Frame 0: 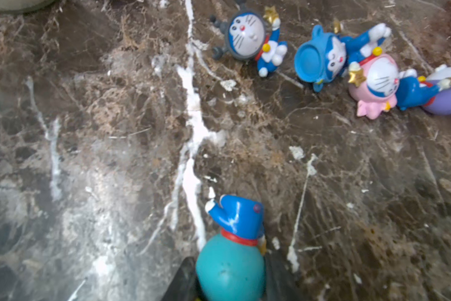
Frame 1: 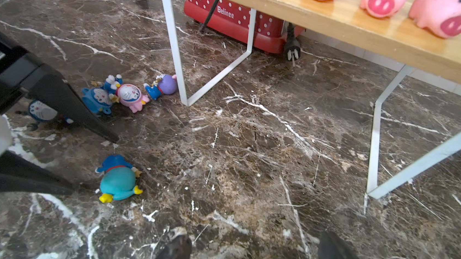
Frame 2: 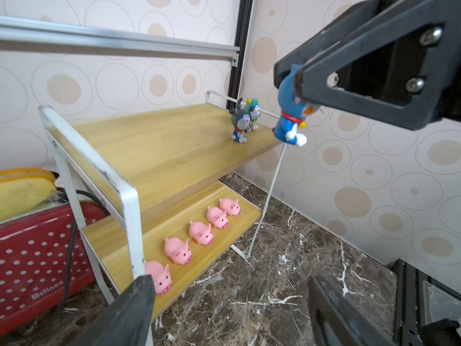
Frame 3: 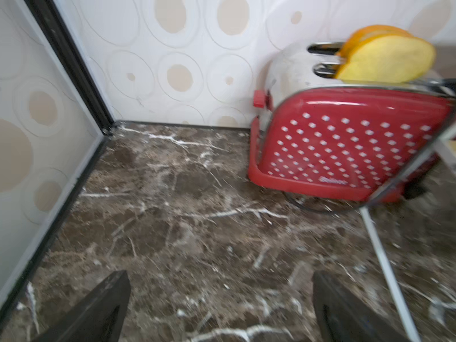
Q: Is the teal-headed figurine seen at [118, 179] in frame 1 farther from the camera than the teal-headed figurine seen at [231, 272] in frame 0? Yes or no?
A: Yes.
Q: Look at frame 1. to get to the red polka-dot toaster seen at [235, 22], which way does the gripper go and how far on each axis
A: Left 4.7 centimeters, up 11.7 centimeters, forward 39.1 centimeters.
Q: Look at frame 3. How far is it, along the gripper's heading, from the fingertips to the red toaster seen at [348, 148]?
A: 19.1 centimeters.
